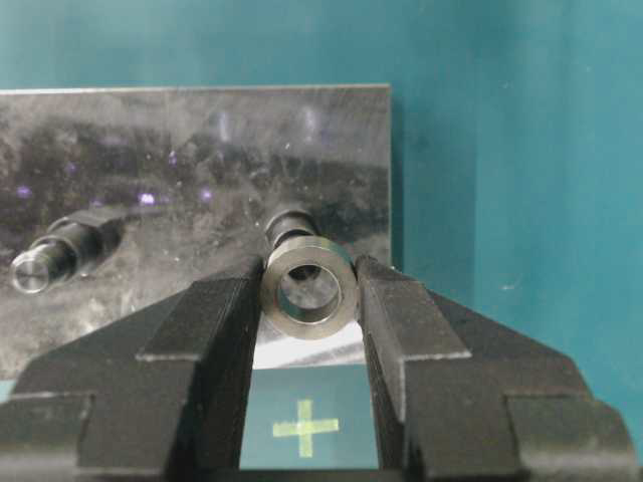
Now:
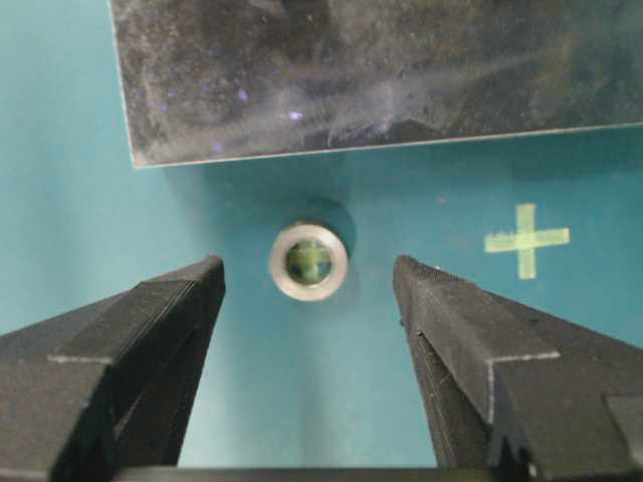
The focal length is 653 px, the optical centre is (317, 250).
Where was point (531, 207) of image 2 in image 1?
[309, 402]
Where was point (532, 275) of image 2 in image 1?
[310, 455]
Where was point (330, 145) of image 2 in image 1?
hidden
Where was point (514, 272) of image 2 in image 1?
[296, 452]
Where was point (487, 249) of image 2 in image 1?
[274, 434]
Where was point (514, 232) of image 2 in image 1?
[296, 421]
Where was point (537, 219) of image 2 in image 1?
[313, 411]
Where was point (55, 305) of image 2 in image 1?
out of view
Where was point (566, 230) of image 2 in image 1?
[336, 420]
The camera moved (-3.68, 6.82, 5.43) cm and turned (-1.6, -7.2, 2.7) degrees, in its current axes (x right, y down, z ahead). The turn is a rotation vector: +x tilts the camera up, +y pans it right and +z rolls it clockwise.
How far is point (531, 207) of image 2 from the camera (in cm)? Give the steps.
Same point in image 1: (309, 402)
Lens distortion: small
With the camera's turn undone = (309, 402) rotated by (1.6, 7.2, -2.7) degrees = (398, 382)
Disparity in y = 382 − 207 = 175 px
Pixels from centre = 382 − 250 = 132 px
Depth = (focal length × move down − pixels from centre × move ahead) / disparity = (653 × 6.82 − 132 × 5.43) / 175 = (4453.46 − 716.76) / 175 = 3736.7 / 175 = 21.4 cm
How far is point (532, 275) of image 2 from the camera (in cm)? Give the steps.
Same point in image 1: (310, 455)
Lens distortion: small
With the camera's turn undone = (310, 455) rotated by (1.6, 7.2, -2.7) degrees = (401, 435)
Disparity in y = 435 − 275 = 160 px
Pixels from centre = 435 − 250 = 185 px
Depth = (focal length × move down − pixels from centre × move ahead) / disparity = (653 × 6.82 − 185 × 5.43) / 160 = (4453.46 − 1004.55) / 160 = 3448.91 / 160 = 21.6 cm
